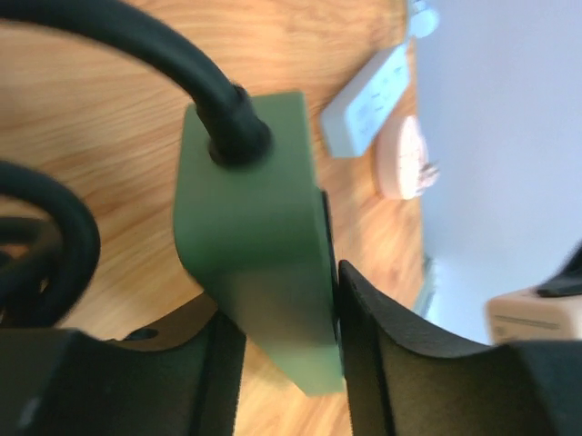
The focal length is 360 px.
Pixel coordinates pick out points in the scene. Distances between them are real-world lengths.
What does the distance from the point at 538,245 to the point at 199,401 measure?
0.703 metres

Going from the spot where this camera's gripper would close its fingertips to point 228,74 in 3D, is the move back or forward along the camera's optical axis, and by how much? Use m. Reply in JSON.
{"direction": "forward", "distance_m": 0.048}

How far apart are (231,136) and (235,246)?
2.0 centimetres

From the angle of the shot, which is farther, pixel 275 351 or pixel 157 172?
pixel 157 172

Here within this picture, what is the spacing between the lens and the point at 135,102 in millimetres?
151

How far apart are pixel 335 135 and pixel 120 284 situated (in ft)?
0.644

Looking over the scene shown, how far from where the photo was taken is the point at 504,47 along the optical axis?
0.510 metres

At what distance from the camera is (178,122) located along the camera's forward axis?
171mm

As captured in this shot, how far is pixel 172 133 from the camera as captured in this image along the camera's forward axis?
0.168m

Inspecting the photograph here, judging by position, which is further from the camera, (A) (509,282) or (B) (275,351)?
(A) (509,282)

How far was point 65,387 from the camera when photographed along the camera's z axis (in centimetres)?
3.6

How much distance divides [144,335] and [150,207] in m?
0.100

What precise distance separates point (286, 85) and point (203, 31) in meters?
0.078

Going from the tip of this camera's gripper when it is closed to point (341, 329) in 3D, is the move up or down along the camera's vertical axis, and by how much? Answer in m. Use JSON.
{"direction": "down", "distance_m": 0.021}

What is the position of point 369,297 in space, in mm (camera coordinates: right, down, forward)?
(20, 22, 100)

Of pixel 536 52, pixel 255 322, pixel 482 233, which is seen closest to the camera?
pixel 255 322

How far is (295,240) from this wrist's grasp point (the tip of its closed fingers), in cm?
8.6

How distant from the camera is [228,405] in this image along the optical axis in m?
0.104

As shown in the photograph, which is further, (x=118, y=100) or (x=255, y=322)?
(x=118, y=100)

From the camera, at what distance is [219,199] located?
6.4 cm

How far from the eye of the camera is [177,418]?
0.066 meters

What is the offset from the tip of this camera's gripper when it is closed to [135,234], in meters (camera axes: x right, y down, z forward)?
(-0.070, -0.014, 0.007)

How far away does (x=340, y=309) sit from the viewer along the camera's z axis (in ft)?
0.434

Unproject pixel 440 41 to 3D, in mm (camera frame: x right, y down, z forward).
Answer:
(221, -277, 543)

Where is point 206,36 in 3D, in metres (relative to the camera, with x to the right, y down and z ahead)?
(-0.047, -0.095, 0.182)

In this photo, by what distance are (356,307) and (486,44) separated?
0.567 metres

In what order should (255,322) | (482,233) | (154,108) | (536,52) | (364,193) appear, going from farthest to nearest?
1. (482,233)
2. (536,52)
3. (364,193)
4. (154,108)
5. (255,322)
